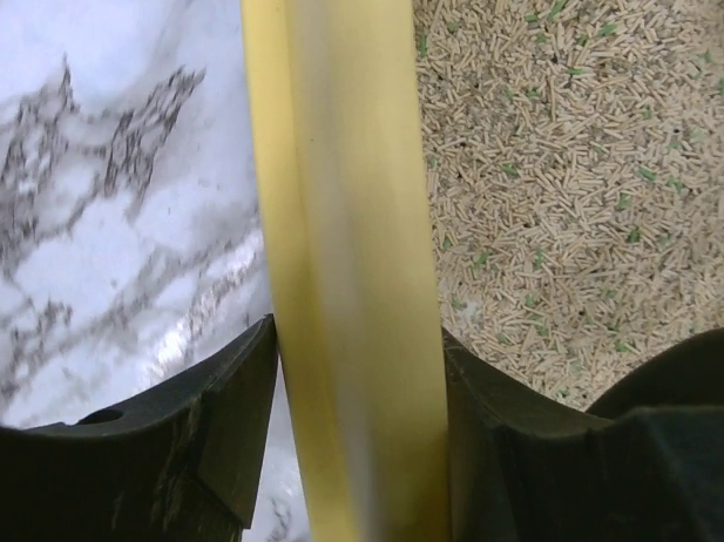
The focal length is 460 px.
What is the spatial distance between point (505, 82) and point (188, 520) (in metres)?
0.195

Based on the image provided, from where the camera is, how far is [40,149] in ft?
0.659

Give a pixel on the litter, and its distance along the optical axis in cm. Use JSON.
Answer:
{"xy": [554, 162], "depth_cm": 20.5}

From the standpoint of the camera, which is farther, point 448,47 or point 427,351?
point 448,47

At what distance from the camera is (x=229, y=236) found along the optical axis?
0.213 metres

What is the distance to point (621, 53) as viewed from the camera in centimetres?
20.2

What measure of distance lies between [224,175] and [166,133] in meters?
0.031

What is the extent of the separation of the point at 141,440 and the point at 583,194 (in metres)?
0.204

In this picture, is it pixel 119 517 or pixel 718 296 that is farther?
pixel 718 296

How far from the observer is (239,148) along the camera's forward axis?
209mm

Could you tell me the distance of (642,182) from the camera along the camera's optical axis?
0.211 meters

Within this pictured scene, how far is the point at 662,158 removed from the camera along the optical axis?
8.31 inches

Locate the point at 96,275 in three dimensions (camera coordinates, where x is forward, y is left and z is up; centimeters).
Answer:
(20.9, 12.0, -0.2)

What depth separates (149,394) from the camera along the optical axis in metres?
0.090

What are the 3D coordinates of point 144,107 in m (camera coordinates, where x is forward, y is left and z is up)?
(0.203, 0.096, 0.072)

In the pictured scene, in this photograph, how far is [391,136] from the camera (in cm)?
7.1

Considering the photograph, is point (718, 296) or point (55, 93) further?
point (718, 296)

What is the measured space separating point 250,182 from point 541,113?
0.440 ft
